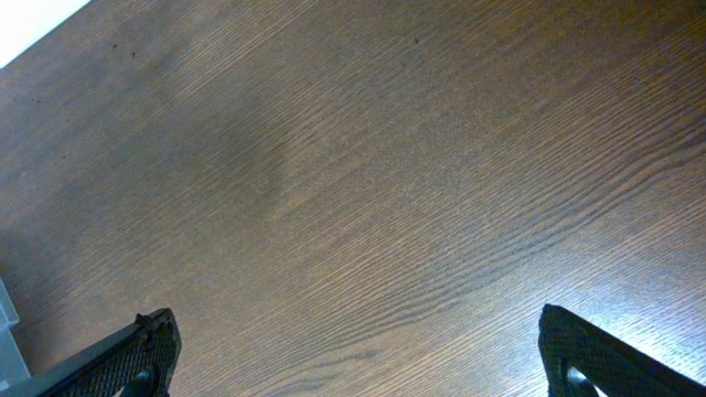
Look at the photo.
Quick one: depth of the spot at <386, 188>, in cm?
Around 28.9 cm.
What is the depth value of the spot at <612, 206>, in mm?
Somewhere near 261 mm.
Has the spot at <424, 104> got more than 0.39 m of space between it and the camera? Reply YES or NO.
NO
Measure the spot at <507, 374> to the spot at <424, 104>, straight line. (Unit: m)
Somewhere around 0.216 m.
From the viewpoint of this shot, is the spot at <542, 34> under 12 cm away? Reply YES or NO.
NO
